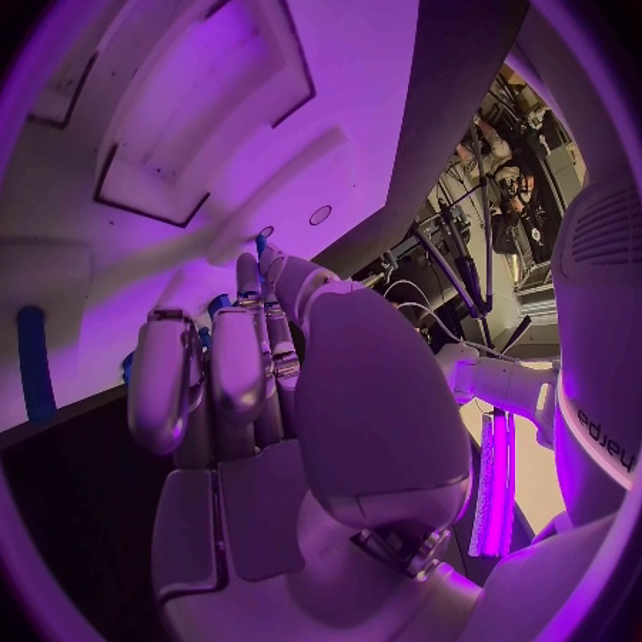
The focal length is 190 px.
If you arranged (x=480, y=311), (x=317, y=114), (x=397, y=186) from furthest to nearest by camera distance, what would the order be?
(x=480, y=311) → (x=397, y=186) → (x=317, y=114)

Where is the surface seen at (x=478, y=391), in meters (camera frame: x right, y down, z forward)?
(0.382, 0.135, 0.361)

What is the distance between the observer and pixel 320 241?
217 millimetres

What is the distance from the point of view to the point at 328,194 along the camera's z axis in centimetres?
14.2

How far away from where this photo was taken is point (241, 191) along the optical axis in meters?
0.091

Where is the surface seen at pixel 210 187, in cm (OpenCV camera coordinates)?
(-4.3, -4.2, 6.1)

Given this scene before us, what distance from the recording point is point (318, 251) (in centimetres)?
24.8

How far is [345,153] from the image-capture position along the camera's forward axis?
0.110 meters

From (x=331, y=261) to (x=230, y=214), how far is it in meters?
0.246

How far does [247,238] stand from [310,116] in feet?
0.262

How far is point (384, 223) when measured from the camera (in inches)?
12.49

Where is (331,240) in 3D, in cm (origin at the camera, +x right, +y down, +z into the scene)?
(1.4, -8.3, 23.9)

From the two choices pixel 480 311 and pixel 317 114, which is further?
pixel 480 311

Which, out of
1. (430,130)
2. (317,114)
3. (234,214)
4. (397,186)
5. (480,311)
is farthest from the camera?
(480,311)

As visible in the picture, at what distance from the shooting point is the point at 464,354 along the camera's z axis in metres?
0.398

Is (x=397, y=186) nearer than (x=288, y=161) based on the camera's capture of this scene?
No

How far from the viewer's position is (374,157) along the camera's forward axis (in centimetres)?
13.1

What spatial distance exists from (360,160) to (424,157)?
0.116 meters

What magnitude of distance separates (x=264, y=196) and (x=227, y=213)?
0.077 feet

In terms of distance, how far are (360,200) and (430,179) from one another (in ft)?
0.514

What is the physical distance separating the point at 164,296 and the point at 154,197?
9.7 centimetres

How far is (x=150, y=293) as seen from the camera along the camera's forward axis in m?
0.103

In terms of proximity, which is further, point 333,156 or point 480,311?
point 480,311
